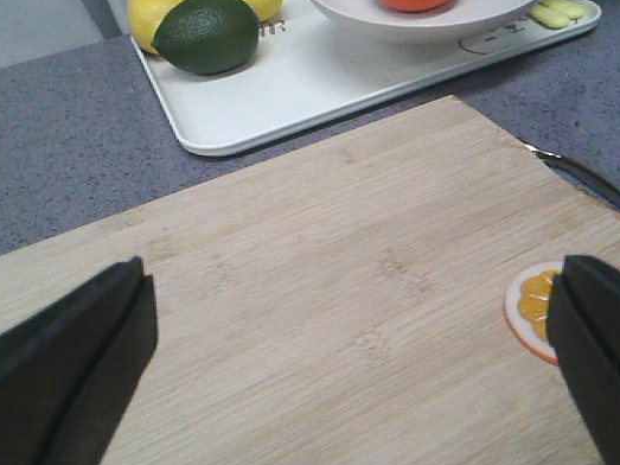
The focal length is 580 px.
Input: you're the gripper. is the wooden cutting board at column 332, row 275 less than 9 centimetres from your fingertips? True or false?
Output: False.
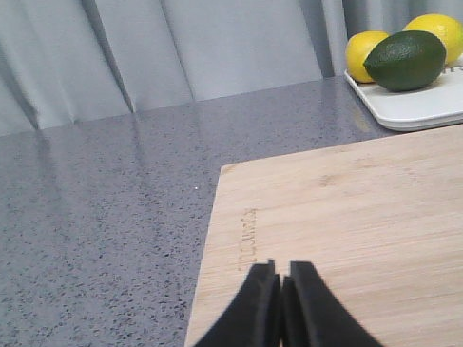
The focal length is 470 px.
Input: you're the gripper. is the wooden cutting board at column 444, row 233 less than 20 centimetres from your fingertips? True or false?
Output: True.
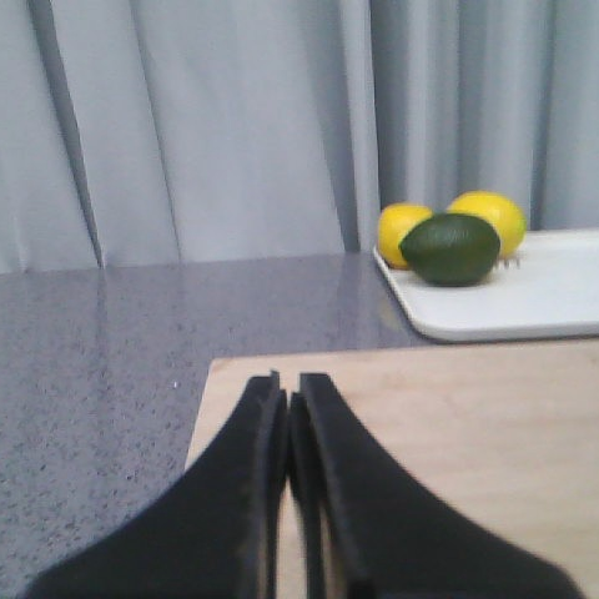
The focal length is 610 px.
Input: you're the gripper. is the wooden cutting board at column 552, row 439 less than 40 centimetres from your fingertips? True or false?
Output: True.
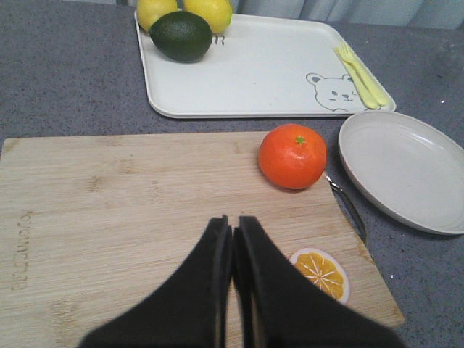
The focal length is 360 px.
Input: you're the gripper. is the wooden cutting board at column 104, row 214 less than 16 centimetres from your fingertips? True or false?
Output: False.
